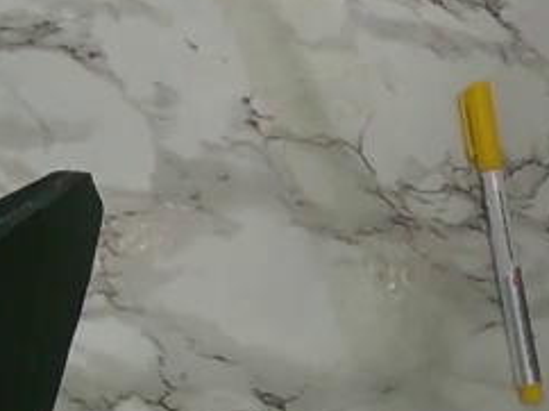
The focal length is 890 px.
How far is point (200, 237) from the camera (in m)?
0.361
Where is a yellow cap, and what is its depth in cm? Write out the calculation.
Pixel: (479, 114)
Edge pixels: (474, 85), (487, 170)
Size in the image = √((487 − 474)² + (170 − 85)²) = 86 px
Physical size ≈ 3.9 cm
Depth = focal length × physical size ÷ size in the image = 890 × 3.9 ÷ 86 = 40.4 cm
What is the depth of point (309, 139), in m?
0.386
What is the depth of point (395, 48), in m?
0.411
